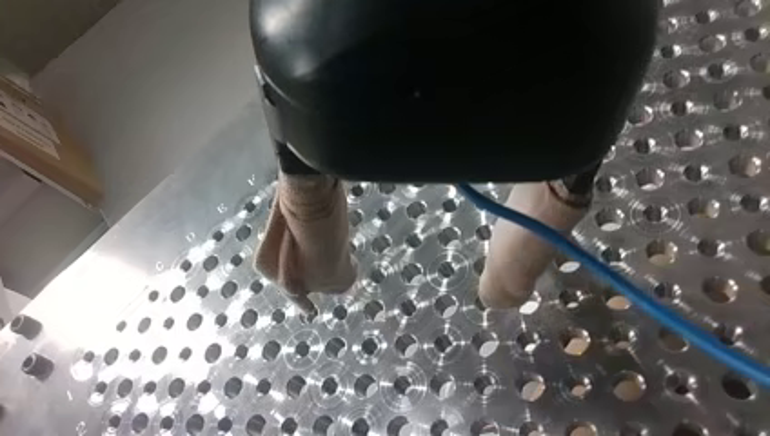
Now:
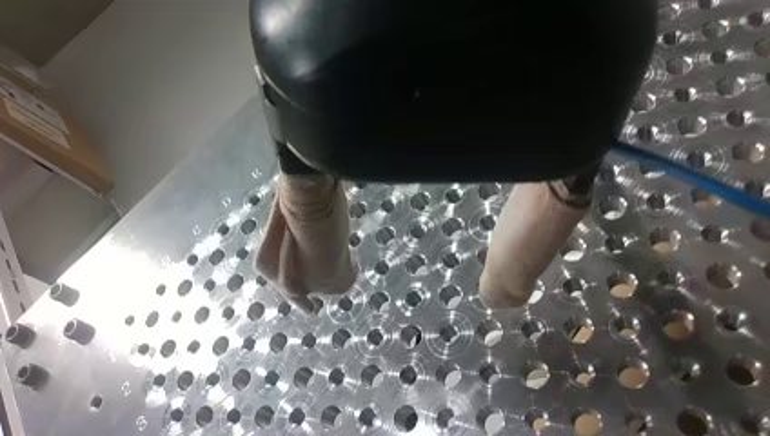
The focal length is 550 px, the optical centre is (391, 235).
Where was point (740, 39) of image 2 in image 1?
[736, 53]
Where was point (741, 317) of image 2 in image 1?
[738, 330]
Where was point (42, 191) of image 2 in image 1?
[31, 201]
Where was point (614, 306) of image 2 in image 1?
[610, 318]
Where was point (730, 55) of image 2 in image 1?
[727, 69]
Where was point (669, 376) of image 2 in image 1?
[664, 390]
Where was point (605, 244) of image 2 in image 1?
[602, 255]
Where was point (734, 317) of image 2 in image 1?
[731, 330]
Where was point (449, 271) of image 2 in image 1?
[445, 281]
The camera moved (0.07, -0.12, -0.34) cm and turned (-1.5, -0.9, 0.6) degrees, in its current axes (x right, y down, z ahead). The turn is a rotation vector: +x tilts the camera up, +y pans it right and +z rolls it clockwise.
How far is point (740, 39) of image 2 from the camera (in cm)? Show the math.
Match in image 1: (736, 53)
Lens distortion: small
Corrected for the turn = (736, 53) rotated by (1.5, 0.9, -0.6) degrees = (749, 31)
Parallax in x = 749 - 740 = 9 px, too small to triangulate
Depth by eye: about 20.0 cm
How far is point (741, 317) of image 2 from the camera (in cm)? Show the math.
Match in image 1: (738, 330)
Lens distortion: small
Corrected for the turn = (738, 330) rotated by (1.5, 0.9, -0.6) degrees = (750, 312)
Parallax in x = 750 - 741 = 9 px, too small to triangulate
Depth by eye: about 15.8 cm
